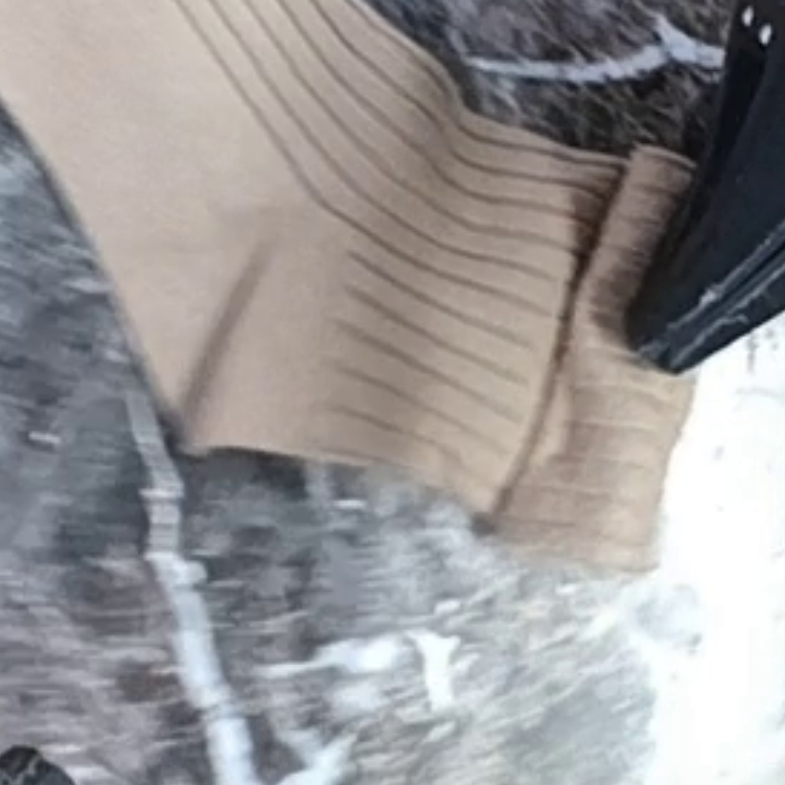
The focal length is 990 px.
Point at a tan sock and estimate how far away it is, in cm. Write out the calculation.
Pixel: (346, 260)
Endpoints: (129, 323), (379, 21)
Apparent size = √((379 − 129)² + (323 − 21)²) = 392 px
True size ≈ 8.1 cm
Depth = focal length × true size / apparent size = 990 × 8.1 / 392 = 20.5 cm
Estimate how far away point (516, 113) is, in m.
0.20
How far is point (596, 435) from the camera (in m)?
0.19
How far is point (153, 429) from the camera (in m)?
0.19
